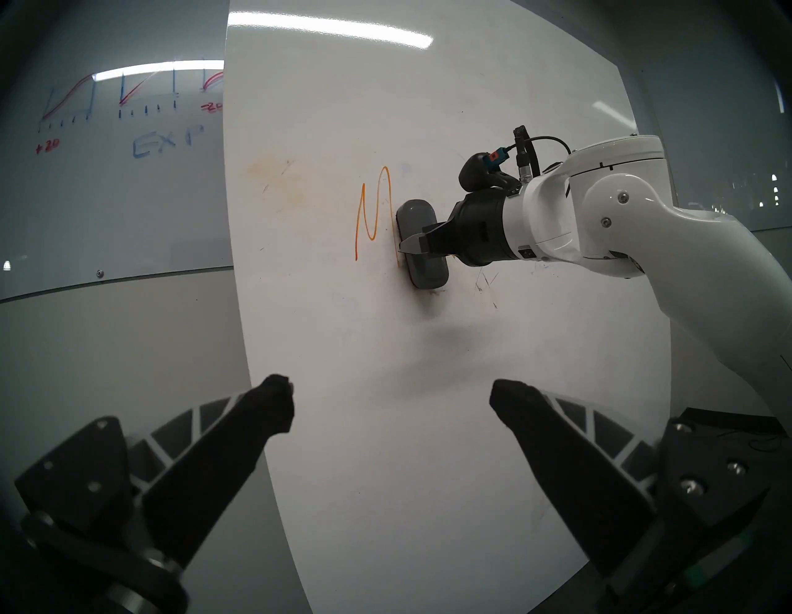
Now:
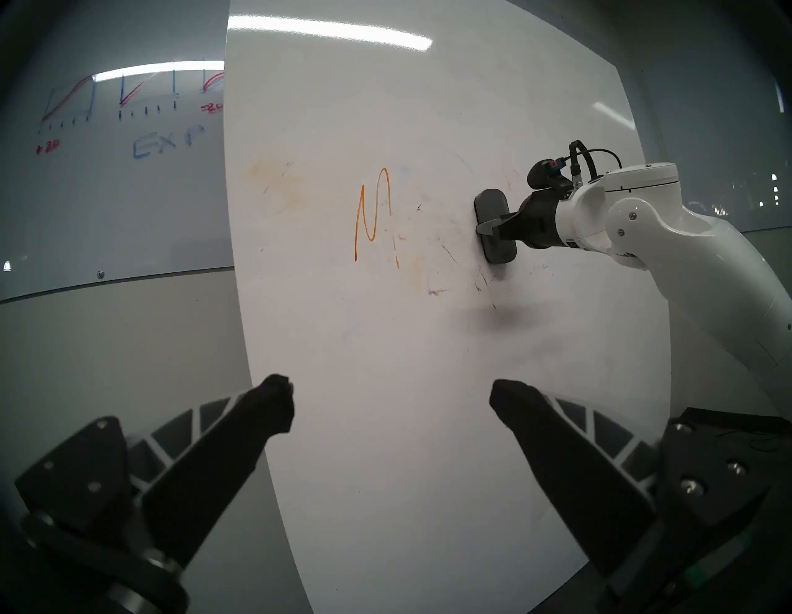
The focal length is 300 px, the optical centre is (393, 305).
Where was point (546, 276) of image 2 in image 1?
[546, 276]
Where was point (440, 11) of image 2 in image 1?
[441, 10]
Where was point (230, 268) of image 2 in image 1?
[229, 267]
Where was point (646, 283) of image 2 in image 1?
[647, 283]
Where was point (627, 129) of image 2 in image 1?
[627, 128]
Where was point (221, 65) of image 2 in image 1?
[220, 64]
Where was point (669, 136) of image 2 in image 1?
[669, 136]
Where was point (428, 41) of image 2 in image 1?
[430, 39]
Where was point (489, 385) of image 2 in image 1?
[490, 385]
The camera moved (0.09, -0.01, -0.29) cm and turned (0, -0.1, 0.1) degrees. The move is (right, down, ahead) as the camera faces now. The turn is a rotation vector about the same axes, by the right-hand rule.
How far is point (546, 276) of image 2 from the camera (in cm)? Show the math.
In image 1: (546, 276)
Lens distortion: small
Corrected for the turn = (546, 276) rotated by (0, 0.1, -0.1) degrees = (547, 276)
Shift in x = 547 - 546 = 1 px, too small to triangulate
Estimated depth ~ 57.3 cm
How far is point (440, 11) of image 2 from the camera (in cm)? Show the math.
In image 1: (441, 10)
Lens distortion: too large to triangulate
Estimated depth ~ 48.2 cm
